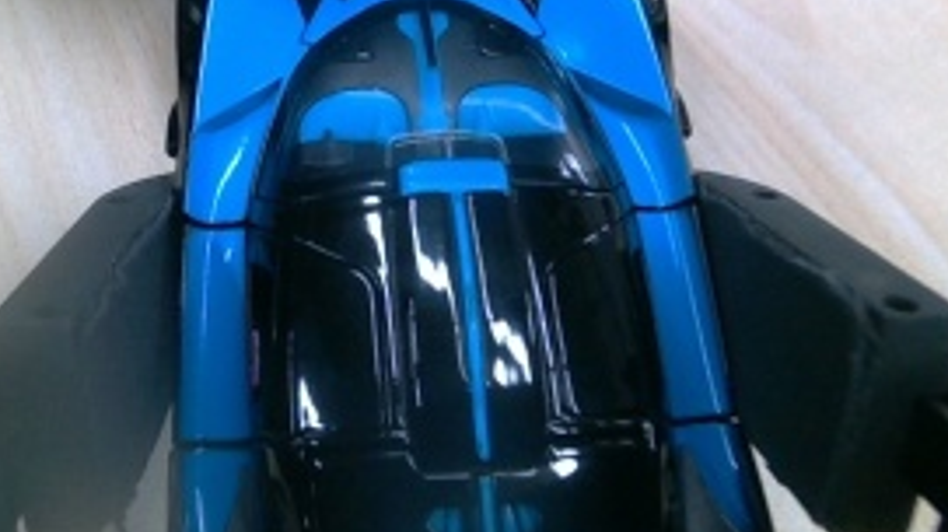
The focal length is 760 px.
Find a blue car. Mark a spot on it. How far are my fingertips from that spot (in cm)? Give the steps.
Where the fingertips would meet: at (422, 222), depth: about 11.2 cm
Blue car: at (460, 432), depth: about 6.7 cm
Forward = object depth - fingertip depth = 6.7 - 11.2 = -4.5 cm
Right of the fingertips: about 0.0 cm
Down from the fingertips: about 1.6 cm
Distance = sqrt(forward^2 + right^2 + down^2) = sqrt((-4.5)^2 + 0.0^2 + 1.6^2) = 4.8 cm
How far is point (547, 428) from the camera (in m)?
0.068
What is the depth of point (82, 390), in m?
0.063
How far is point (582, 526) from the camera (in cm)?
6.6
